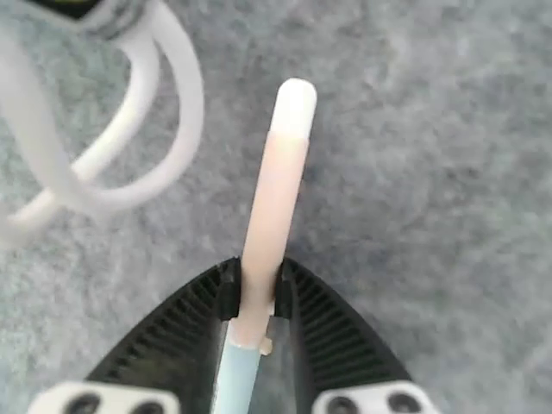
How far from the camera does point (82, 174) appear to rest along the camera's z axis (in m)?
0.15

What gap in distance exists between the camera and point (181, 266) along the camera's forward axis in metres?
0.14

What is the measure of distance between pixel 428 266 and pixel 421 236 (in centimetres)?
1.0

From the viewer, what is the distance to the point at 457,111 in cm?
12.7

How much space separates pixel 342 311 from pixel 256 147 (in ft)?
0.21

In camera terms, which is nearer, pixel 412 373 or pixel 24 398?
pixel 412 373

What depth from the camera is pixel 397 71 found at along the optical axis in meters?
0.13

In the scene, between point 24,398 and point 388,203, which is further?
point 24,398

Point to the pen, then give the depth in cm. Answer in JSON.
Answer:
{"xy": [274, 190], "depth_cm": 11.9}

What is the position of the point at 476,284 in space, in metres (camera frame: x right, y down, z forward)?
(0.063, 0.025, 0.128)

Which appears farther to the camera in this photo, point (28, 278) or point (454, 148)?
point (28, 278)

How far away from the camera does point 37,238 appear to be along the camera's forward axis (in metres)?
0.15

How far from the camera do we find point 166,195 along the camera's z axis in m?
0.14

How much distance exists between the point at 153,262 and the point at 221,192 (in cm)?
3.7

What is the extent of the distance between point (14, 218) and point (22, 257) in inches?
0.62

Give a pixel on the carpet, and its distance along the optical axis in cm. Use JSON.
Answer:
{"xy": [430, 129], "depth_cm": 12.9}

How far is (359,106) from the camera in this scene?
13.3 centimetres

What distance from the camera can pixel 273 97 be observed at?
0.14 m

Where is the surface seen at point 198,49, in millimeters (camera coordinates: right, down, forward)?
(-30, -56, 139)
